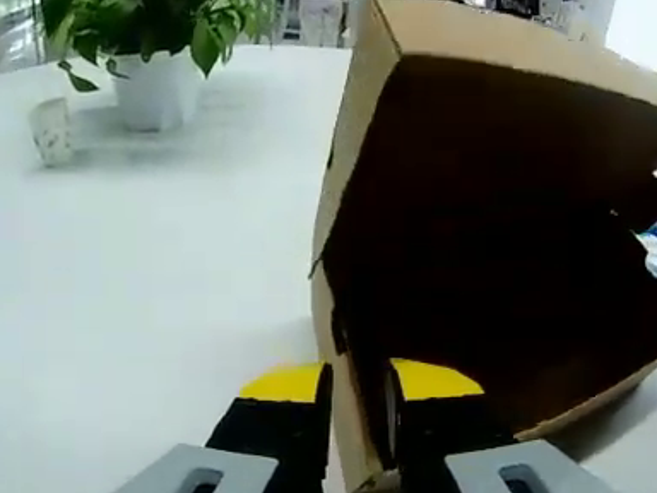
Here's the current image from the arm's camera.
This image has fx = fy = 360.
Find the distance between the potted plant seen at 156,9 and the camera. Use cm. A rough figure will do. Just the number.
33
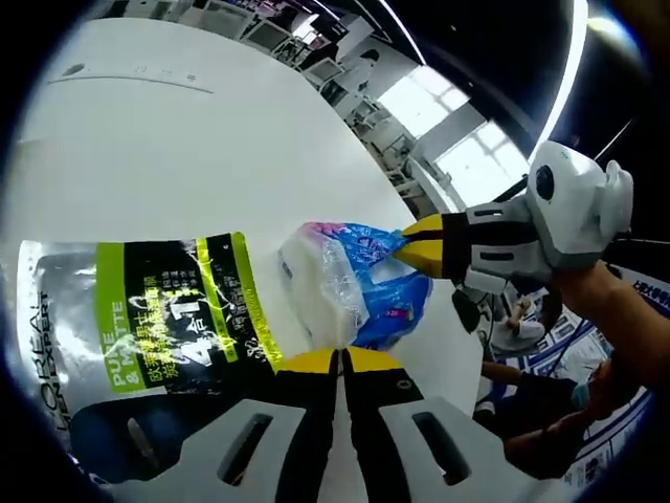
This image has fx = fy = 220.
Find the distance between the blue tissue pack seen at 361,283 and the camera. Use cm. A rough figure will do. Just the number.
13
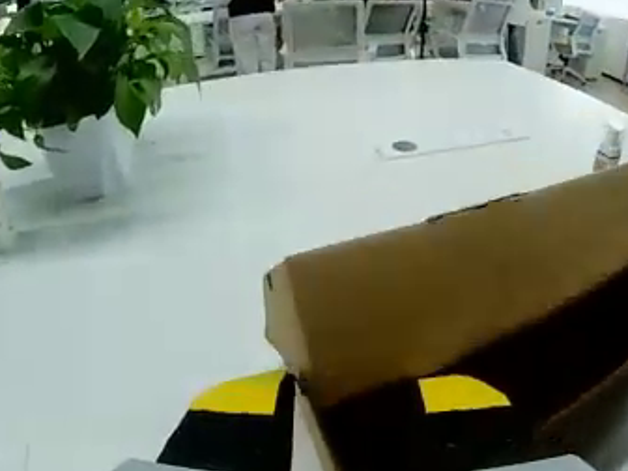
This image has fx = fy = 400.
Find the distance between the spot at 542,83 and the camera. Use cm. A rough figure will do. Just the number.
92
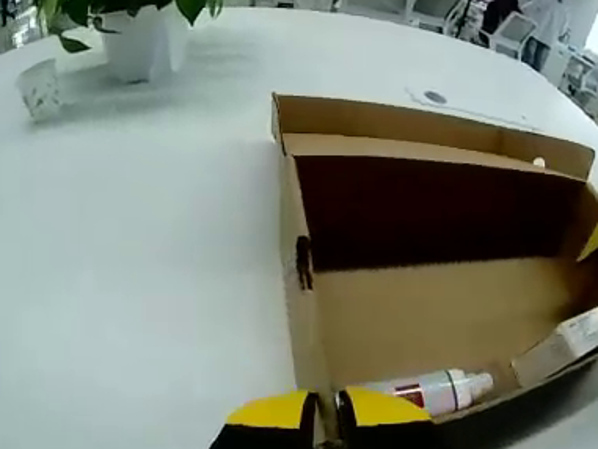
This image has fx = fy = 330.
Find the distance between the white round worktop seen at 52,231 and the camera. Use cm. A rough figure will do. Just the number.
25
